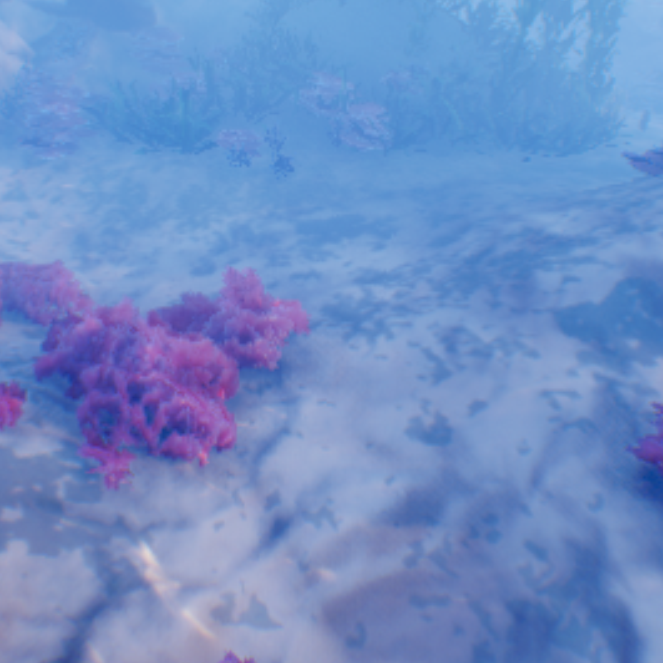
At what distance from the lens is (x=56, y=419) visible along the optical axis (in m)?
6.42

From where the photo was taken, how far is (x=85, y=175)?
14385 millimetres

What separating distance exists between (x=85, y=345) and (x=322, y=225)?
233 inches

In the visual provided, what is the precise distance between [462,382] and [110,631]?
12.0 feet

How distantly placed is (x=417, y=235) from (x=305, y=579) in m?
6.46

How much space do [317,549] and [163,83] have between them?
43.5ft

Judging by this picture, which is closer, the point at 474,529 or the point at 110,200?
the point at 474,529

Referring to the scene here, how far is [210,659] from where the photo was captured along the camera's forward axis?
5121 millimetres

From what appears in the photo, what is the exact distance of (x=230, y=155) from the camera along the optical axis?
14.6 meters

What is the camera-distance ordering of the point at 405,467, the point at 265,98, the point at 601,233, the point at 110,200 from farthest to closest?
the point at 265,98 > the point at 110,200 > the point at 601,233 > the point at 405,467

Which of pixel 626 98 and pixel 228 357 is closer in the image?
pixel 228 357

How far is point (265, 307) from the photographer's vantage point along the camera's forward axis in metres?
8.81

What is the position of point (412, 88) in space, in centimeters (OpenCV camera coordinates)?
(170, -522, 1636)

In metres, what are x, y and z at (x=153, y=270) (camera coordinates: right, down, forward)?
(-2.65, -0.97, 11.66)

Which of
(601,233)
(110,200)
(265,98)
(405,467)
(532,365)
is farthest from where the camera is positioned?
(265,98)

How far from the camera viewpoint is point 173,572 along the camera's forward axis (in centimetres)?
553

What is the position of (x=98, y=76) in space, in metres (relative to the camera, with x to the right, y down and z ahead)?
(-5.18, -5.69, 16.62)

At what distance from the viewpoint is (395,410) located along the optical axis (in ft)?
23.6

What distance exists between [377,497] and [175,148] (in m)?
10.6

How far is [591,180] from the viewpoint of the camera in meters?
13.2

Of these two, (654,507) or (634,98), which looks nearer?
(654,507)

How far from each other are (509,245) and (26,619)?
6.92 m

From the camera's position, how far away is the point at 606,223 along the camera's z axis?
9.40 meters
